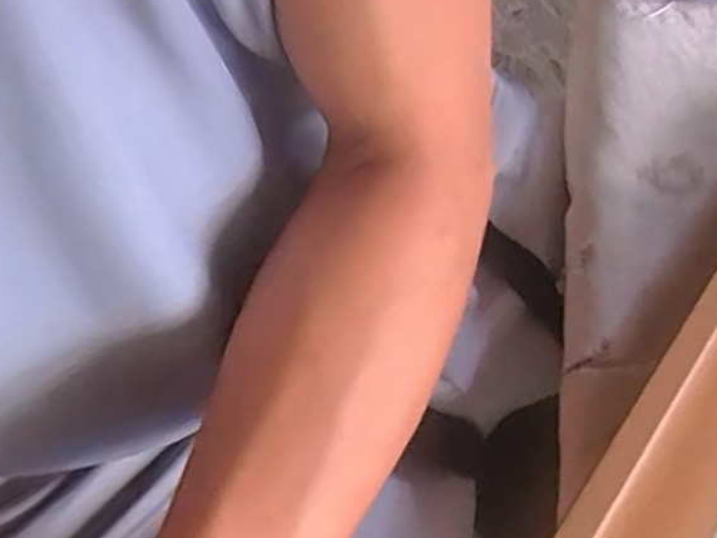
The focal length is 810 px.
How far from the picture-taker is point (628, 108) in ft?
1.357

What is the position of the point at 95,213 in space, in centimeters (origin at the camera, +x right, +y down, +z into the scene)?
(-7.2, -1.7, 24.4)

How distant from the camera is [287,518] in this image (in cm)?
24.3

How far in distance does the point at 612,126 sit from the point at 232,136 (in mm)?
221

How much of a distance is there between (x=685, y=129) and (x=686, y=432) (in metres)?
0.174

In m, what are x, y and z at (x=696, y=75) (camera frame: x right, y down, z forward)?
(0.189, -0.108, 0.421)

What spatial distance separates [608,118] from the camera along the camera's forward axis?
413mm

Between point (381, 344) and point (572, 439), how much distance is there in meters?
0.135

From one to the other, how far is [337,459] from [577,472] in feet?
0.452

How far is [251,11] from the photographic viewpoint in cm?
25.3

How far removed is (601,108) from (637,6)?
0.082 meters

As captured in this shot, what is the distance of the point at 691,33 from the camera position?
0.434m

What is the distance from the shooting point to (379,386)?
0.260 m

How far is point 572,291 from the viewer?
0.384 m

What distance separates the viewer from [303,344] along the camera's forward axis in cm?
25.4

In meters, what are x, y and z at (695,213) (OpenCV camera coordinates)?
(0.166, -0.027, 0.376)

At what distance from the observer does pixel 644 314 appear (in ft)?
1.145

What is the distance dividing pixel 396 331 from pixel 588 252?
0.499 feet
